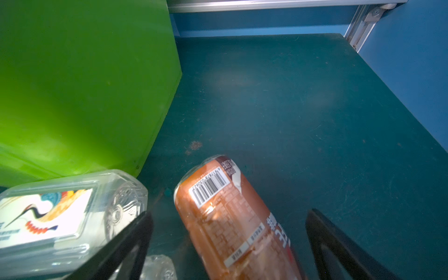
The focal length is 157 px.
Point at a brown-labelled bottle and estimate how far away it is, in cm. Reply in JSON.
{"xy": [225, 218], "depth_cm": 9.9}
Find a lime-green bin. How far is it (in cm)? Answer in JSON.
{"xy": [80, 85], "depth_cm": 10.4}
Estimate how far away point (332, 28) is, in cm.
35.9
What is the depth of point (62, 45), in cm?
9.1
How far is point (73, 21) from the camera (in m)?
0.095
